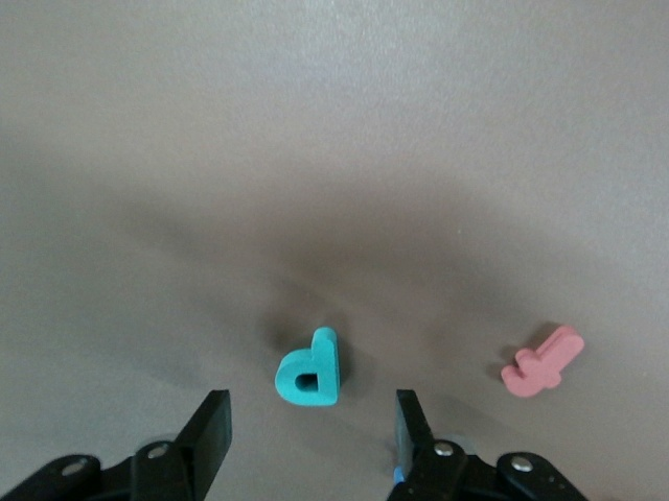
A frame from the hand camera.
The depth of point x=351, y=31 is 5 inches.
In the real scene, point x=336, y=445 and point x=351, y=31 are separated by 7 inches, point to point.
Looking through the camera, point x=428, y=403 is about 7 inches away.
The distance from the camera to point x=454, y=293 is 6 inches.
